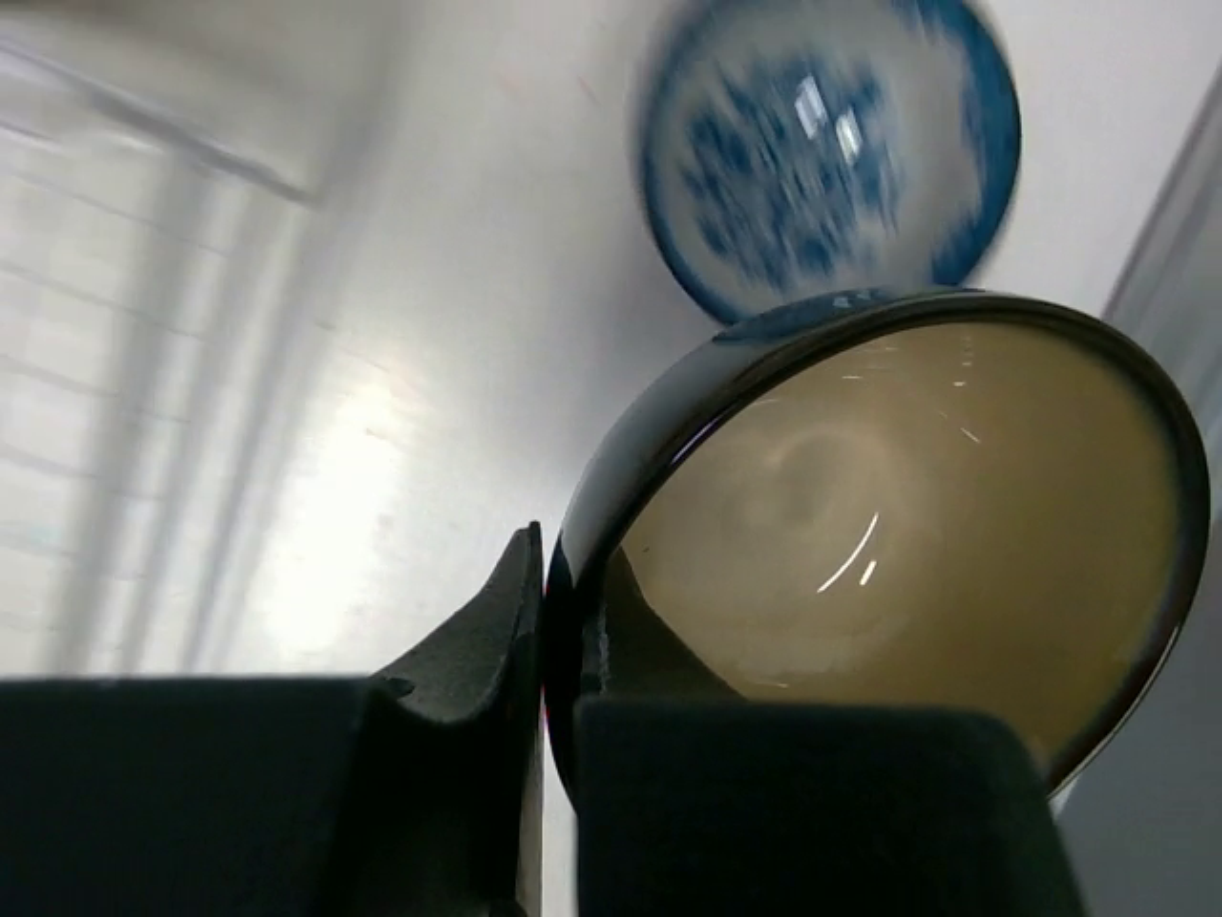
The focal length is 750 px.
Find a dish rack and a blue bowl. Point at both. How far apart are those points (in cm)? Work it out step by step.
Dish rack: at (172, 243), depth ≈ 25.4 cm
Blue bowl: at (829, 142), depth ≈ 26.2 cm
Gap across the image ≈ 23.1 cm
Depth gap = 26.2 − 25.4 = 0.8 cm
Total distance = √(gap across the image² + depth gap²) = √(23.1² + 0.8²) = 23.1 cm
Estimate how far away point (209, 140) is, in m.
0.249
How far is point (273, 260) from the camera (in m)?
0.259
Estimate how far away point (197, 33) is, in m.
0.242
